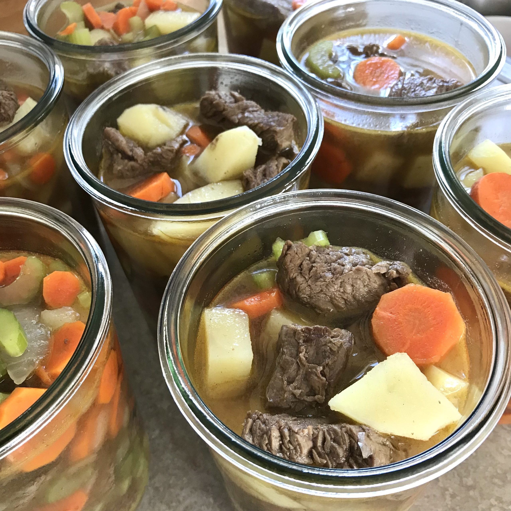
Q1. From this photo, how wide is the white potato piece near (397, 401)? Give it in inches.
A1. Approximately 1.0 in.

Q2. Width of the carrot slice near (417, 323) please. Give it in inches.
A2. I'd say 1.3 in.

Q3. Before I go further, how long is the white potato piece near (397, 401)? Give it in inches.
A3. Roughly 1.5 in.

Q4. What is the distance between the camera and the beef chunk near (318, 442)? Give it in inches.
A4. I'd say 8.9 in.

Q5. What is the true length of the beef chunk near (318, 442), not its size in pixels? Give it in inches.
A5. Roughly 1.8 in.

